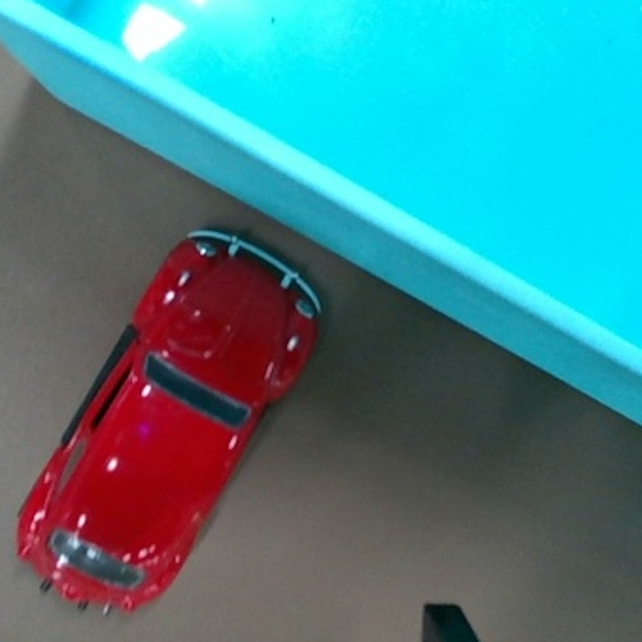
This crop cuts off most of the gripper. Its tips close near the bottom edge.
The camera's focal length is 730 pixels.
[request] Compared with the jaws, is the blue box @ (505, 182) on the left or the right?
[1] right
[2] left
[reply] 1
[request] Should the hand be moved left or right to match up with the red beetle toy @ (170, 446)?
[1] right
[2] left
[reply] 2
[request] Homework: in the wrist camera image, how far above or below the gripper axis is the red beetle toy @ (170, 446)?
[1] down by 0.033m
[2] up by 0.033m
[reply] 2
